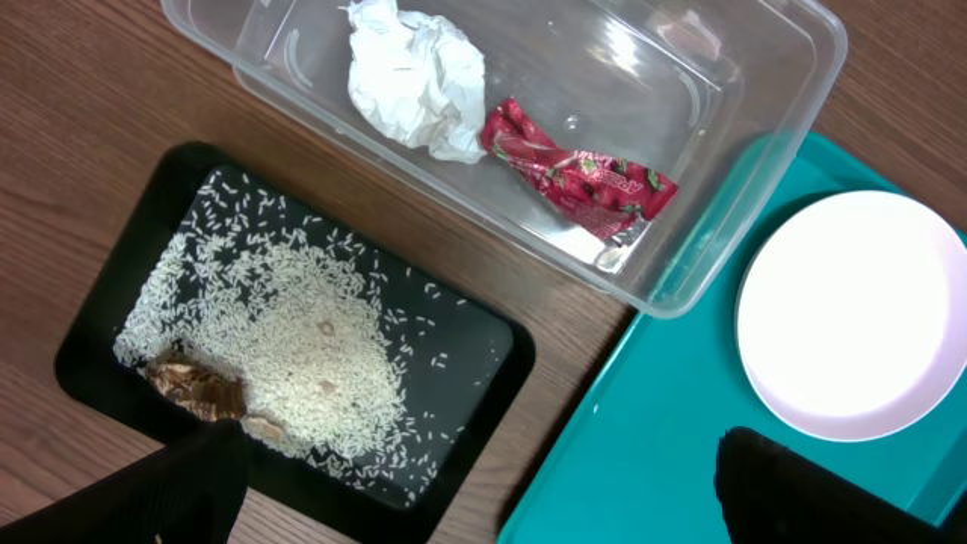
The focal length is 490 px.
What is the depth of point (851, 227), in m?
0.36
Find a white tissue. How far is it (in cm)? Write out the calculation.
Location: (417, 61)
Opposite edges: (349, 81), (482, 81)
Span in pixels = 482 − 349 = 133 px
Real span ≈ 8.3 cm
Distance from the camera = focal length × real span / span in pixels = 490 × 8.3 / 133 = 30.6 cm
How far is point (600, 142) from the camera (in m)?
0.35
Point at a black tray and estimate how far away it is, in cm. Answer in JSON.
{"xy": [464, 393], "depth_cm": 36.5}
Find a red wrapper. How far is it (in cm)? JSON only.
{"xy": [606, 191], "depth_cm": 30.8}
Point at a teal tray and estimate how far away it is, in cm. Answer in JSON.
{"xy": [623, 490], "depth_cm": 37.9}
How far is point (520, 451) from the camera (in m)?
0.37
